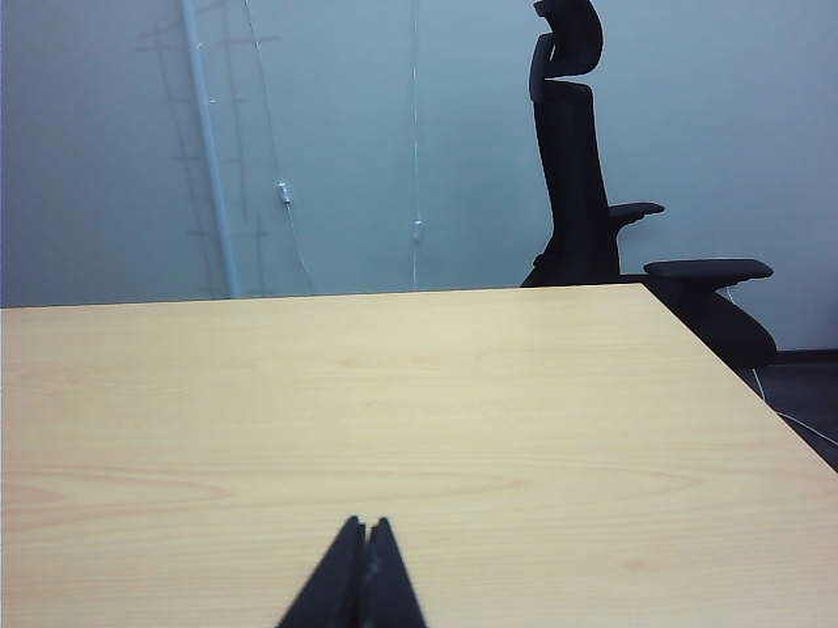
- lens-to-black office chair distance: 132.6 cm
